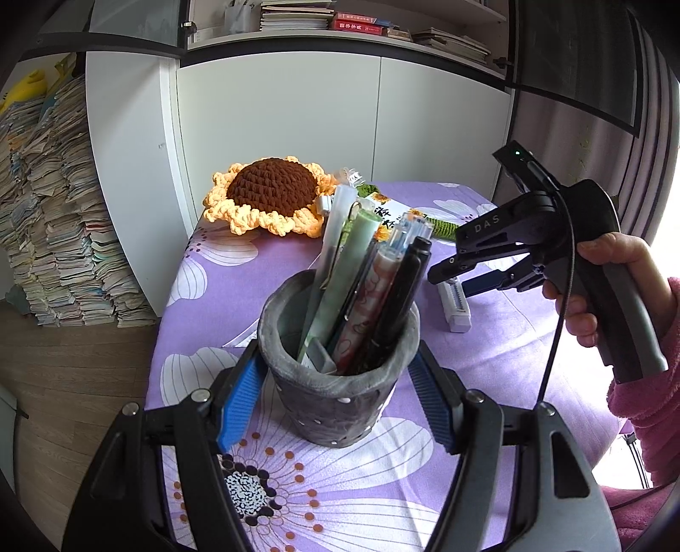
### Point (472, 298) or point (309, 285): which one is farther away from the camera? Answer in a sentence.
The more distant is point (472, 298).

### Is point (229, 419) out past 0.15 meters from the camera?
no

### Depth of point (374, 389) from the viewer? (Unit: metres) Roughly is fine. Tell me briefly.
Around 0.09 meters.

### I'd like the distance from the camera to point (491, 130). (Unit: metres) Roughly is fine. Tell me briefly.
Somewhere near 0.69 meters.

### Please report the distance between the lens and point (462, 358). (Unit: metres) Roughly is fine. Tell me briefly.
0.20 meters from the camera.

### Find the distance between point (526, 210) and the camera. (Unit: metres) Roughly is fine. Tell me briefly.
Approximately 0.13 meters.

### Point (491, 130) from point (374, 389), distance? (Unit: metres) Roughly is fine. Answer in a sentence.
It's about 0.96 meters.

